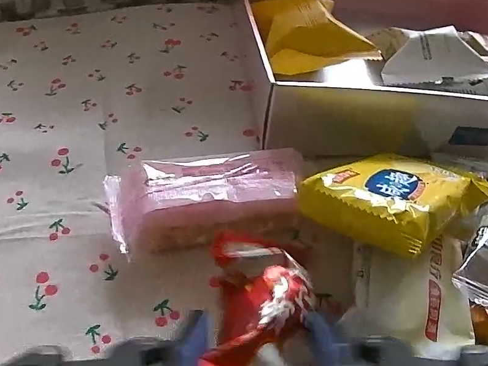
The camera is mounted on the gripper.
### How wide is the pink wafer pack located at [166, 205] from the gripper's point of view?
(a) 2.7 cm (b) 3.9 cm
(b) 3.9 cm

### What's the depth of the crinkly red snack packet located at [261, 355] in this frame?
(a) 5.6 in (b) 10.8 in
(a) 5.6 in

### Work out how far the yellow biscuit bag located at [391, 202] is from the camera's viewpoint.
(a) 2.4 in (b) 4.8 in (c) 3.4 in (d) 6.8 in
(d) 6.8 in

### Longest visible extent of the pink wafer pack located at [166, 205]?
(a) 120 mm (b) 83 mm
(b) 83 mm

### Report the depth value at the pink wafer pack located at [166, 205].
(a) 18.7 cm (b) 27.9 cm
(a) 18.7 cm

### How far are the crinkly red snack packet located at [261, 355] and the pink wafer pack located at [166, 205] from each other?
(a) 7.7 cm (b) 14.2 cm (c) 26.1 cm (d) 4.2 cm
(a) 7.7 cm

